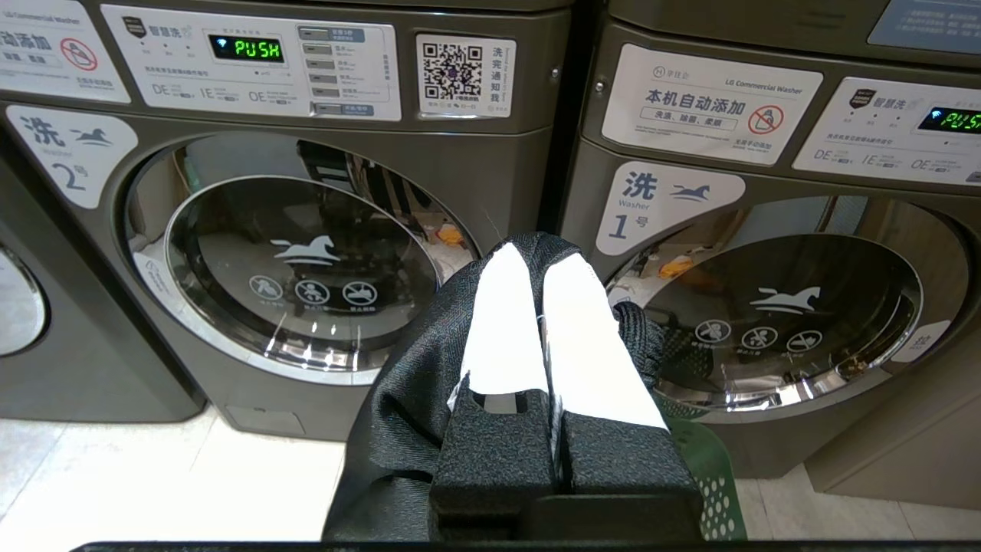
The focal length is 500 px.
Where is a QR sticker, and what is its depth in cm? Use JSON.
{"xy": [464, 64], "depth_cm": 51.4}
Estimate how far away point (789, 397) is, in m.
0.884
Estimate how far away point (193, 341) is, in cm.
89.2
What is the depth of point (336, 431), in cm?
112.3
